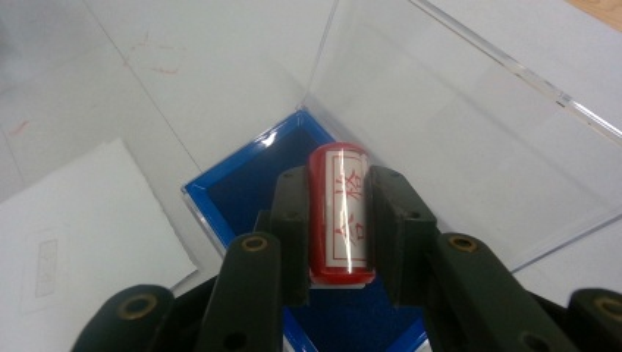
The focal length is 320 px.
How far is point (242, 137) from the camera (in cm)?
20.3
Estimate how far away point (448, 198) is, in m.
0.181
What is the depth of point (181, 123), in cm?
21.0
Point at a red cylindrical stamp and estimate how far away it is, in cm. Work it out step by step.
Pixel: (339, 241)
Opposite edges: (339, 142), (342, 283)
Size in the image = sqrt((342 - 339)**2 + (283 - 142)**2) = 141 px
Actual size ~ 4.3 cm
Distance = focal length * actual size / size in the image = 320 * 4.3 / 141 = 9.8 cm
